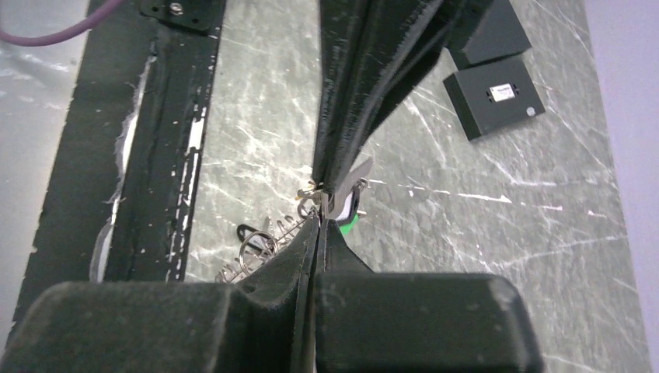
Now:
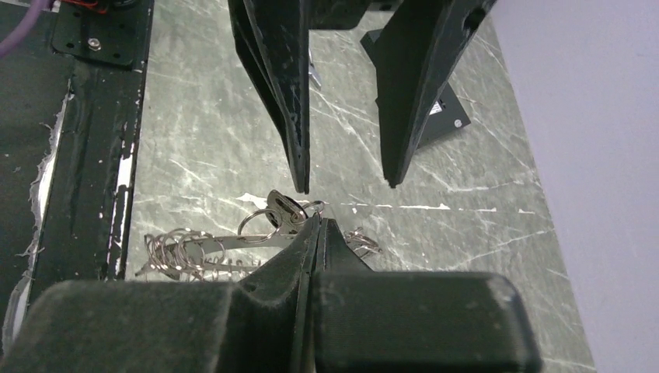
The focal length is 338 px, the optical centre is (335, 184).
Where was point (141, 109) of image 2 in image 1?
[213, 74]
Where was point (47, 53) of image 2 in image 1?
[135, 16]
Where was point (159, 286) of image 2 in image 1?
on the gripper
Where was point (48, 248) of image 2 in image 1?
[128, 198]
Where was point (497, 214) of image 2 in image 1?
[563, 213]
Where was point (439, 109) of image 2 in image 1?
[511, 95]
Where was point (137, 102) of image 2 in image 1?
[210, 67]
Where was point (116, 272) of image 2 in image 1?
[184, 228]
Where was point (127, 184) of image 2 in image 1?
[197, 146]
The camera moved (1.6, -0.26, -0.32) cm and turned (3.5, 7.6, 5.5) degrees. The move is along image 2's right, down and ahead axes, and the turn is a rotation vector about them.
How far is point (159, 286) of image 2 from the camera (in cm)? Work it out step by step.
Match in image 1: it moves with the camera, so can't triangulate
Depth: about 3.4 cm
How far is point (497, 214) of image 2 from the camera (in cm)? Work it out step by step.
Match in image 1: (563, 213)
Lens distortion: small
Corrected for the turn = (563, 213) rotated by (-3.5, -7.6, -5.5) degrees = (506, 212)
Disparity in x = 506 - 497 = 9 px, too small to triangulate
Depth: about 58.1 cm
